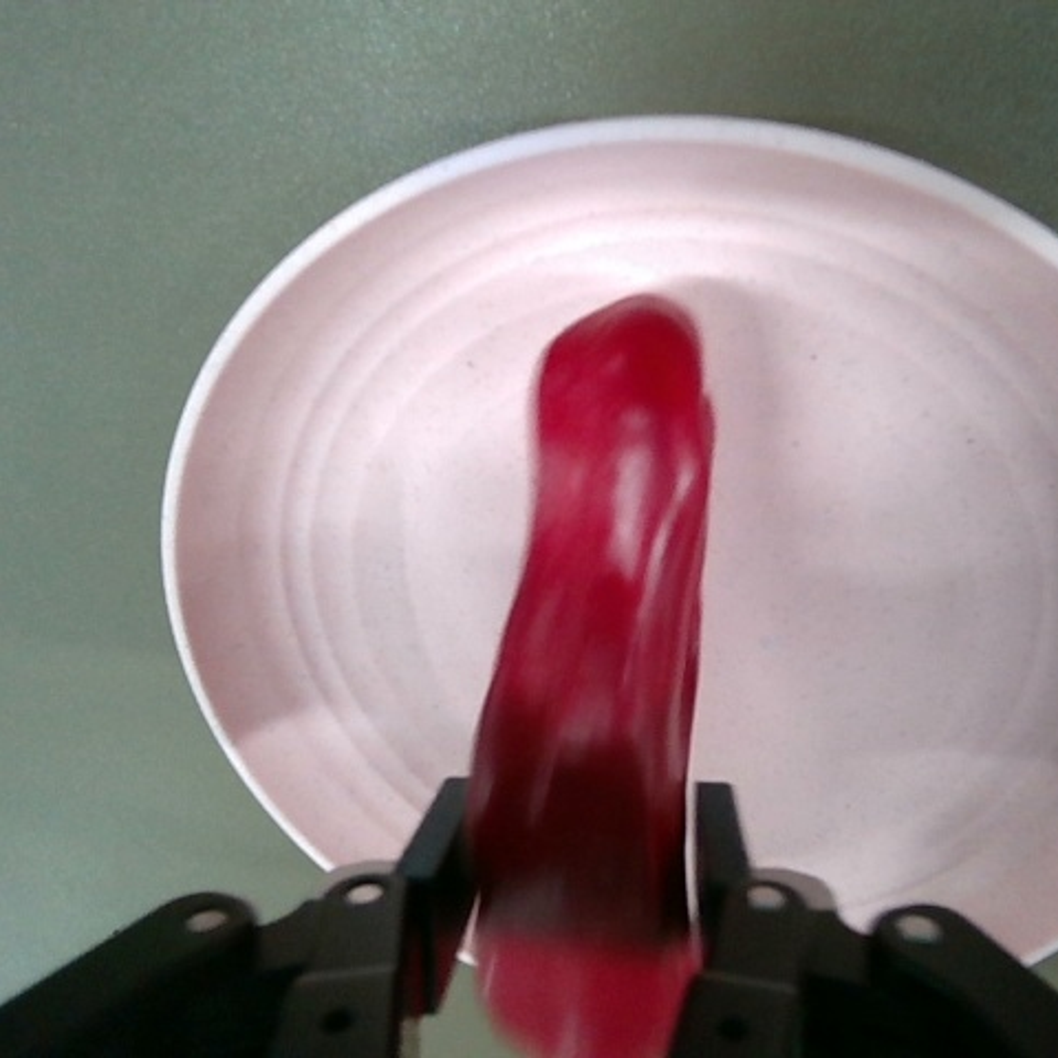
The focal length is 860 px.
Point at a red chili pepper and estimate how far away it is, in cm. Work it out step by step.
Position in the image: (576, 810)
Edges: (494, 673), (694, 679)
Size in pixels = √((694 - 494)² + (679 - 673)²) = 200 px
True size ≈ 2.9 cm
Depth = focal length × true size / size in pixels = 860 × 2.9 / 200 = 12.5 cm
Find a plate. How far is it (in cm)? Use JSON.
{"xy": [981, 649], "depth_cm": 16.9}
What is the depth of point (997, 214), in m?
0.116
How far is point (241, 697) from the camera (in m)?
0.179
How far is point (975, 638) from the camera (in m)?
0.168
